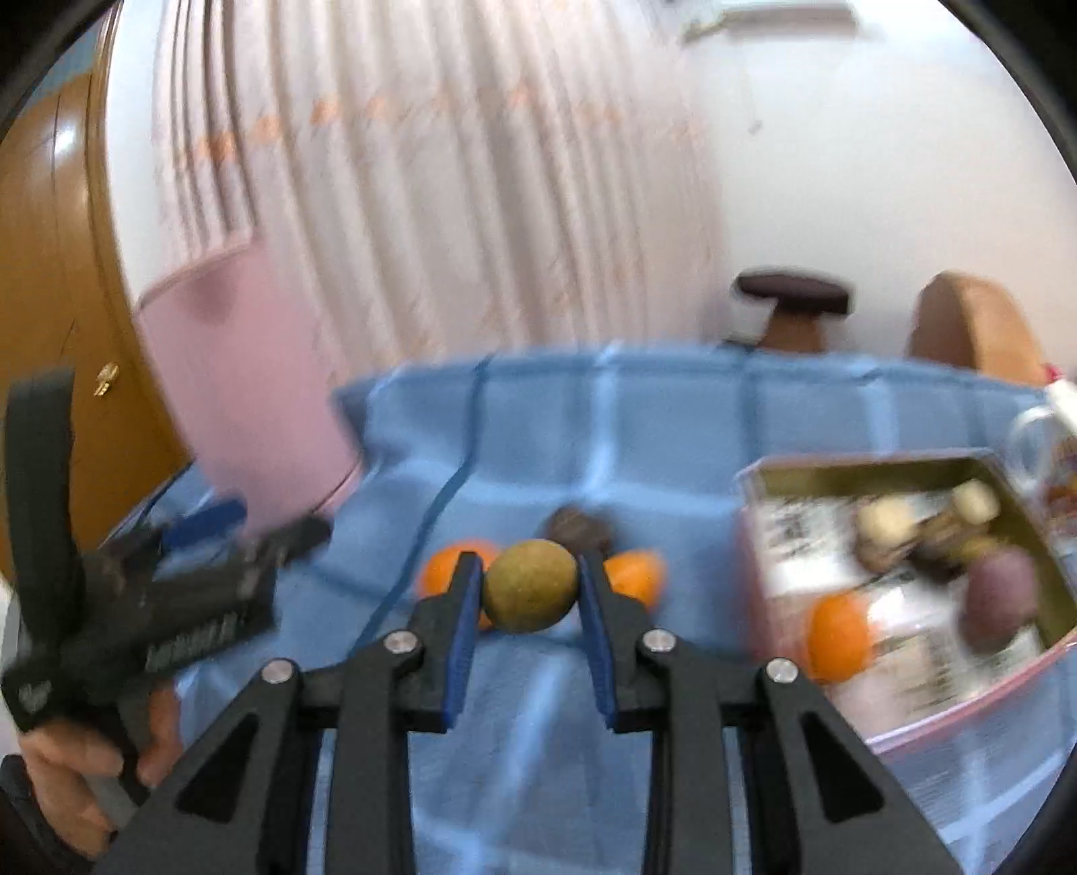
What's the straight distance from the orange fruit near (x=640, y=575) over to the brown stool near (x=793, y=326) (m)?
Just about 1.976 meters.
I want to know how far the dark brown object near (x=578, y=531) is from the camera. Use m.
It's roughly 0.212 meters from the lens.
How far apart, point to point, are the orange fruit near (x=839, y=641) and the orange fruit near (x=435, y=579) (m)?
Looks like 0.181 meters.
